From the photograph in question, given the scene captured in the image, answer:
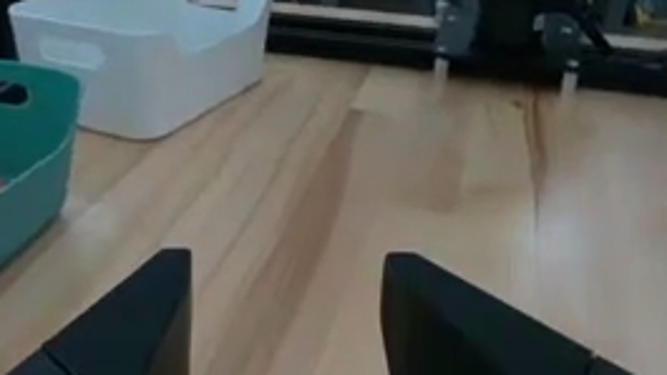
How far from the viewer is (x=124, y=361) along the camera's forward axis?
0.07 m

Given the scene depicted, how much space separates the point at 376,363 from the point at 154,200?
19.0 centimetres

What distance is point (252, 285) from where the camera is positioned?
419 mm

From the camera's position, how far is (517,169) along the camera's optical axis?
56.9 centimetres

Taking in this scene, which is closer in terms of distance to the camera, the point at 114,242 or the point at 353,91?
the point at 114,242

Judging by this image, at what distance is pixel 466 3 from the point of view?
0.77m

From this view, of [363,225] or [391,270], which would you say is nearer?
[391,270]

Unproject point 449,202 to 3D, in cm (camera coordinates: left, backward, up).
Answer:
(-7.0, -52.0, -0.9)

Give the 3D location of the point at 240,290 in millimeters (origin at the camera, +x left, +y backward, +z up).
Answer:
(48, -415, -52)

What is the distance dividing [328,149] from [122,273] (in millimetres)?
204

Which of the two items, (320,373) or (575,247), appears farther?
(575,247)

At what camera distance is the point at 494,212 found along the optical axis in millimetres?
510

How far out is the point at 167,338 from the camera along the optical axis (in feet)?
0.26

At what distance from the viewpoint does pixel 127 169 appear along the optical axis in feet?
1.73

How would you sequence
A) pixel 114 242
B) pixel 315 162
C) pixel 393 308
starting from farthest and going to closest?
pixel 315 162
pixel 114 242
pixel 393 308

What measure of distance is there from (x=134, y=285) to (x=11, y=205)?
33.0 cm

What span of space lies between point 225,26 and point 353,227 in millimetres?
303

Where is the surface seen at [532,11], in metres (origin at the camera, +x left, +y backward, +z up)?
(-0.167, -0.718, 0.151)

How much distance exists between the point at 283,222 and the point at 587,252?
0.17 metres

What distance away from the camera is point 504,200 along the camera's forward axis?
20.80 inches

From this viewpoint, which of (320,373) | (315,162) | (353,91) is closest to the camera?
(320,373)

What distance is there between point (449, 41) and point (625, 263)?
0.32m

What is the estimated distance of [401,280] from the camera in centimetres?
10.1
